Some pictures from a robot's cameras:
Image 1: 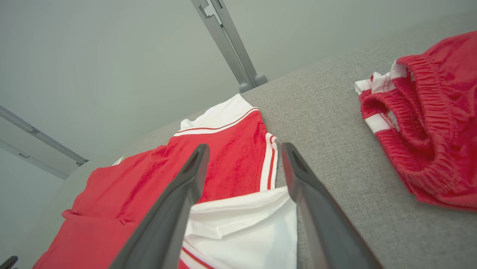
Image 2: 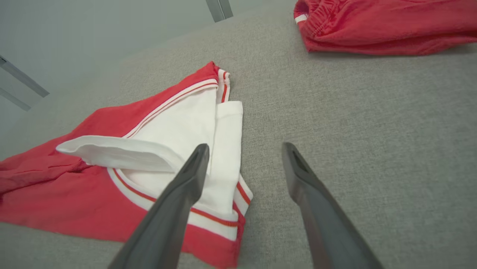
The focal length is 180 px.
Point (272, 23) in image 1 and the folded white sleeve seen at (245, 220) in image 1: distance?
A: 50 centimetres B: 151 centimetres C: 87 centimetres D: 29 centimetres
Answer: A
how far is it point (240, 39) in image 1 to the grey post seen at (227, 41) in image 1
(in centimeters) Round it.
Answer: 4 centimetres
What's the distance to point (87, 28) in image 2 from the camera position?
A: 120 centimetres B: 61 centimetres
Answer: B
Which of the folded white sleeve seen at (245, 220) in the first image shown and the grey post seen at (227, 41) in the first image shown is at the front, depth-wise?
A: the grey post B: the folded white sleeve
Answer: B
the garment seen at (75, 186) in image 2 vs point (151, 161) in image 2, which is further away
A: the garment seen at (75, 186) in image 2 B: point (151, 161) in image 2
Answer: A
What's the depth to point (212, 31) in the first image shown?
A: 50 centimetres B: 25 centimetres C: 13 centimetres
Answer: A
